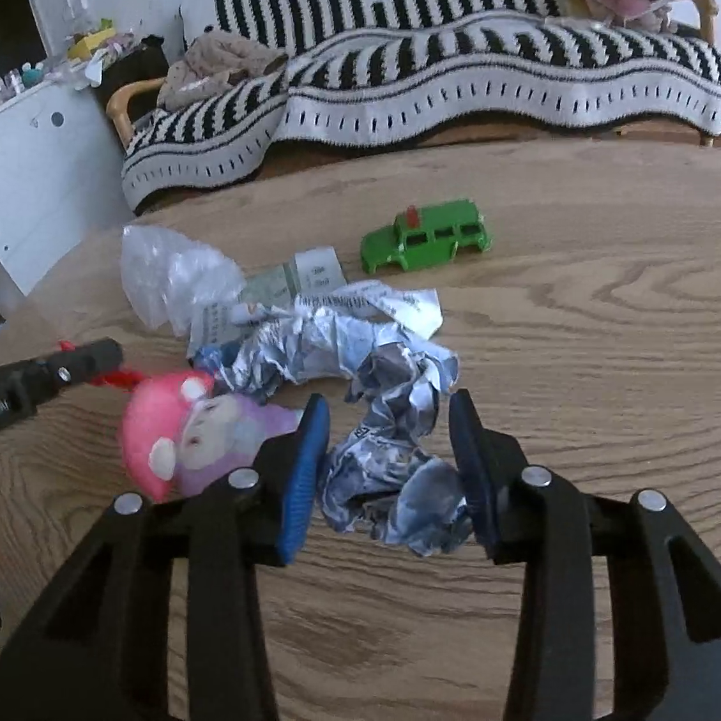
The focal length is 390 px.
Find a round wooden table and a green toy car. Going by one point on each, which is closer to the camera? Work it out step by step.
Round wooden table: pixel (644, 351), depth ≈ 16.0 cm
Green toy car: pixel (426, 236), depth ≈ 22.5 cm
Depths: 16.0 < 22.5
Answer: round wooden table
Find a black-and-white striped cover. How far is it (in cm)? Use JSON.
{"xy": [452, 57], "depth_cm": 69.2}
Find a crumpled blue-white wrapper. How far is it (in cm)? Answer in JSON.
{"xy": [394, 479], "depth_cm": 10.1}
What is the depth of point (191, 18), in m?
1.056
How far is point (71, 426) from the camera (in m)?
0.206
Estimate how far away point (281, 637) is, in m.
0.106
